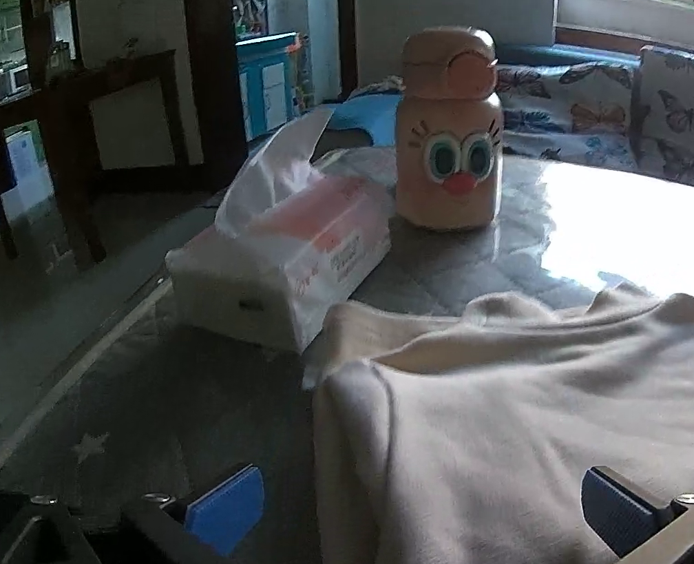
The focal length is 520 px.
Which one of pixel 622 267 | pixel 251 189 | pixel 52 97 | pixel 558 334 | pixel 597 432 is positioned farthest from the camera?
pixel 52 97

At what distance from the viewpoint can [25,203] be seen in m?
3.043

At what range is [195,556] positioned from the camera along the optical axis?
72 millimetres

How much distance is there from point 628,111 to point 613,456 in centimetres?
165.4

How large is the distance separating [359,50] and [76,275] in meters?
1.487

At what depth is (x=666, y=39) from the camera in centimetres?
187.6

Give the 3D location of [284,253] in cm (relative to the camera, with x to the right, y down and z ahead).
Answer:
(-3.1, -1.4, 25.1)

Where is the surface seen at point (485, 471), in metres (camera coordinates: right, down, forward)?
(0.044, 0.061, 0.155)

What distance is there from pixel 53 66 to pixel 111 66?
36.0cm

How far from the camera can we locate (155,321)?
0.309 metres

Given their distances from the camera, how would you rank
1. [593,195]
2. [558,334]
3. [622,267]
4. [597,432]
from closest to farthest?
[597,432] < [558,334] < [622,267] < [593,195]

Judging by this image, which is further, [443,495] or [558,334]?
[558,334]

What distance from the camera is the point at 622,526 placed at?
0.095m

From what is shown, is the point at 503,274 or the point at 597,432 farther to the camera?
the point at 503,274

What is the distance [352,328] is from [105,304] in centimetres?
175.3

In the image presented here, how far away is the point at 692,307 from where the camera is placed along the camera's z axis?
0.232 meters

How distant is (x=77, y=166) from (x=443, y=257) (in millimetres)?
2877

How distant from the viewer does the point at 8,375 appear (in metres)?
1.461

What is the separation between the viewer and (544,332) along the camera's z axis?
0.224 meters

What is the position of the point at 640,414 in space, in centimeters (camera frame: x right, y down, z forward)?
(11.8, 5.2, 17.8)

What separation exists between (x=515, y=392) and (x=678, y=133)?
1639 millimetres

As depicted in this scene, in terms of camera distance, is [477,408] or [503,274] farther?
[503,274]

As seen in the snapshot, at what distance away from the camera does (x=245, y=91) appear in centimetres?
294.1
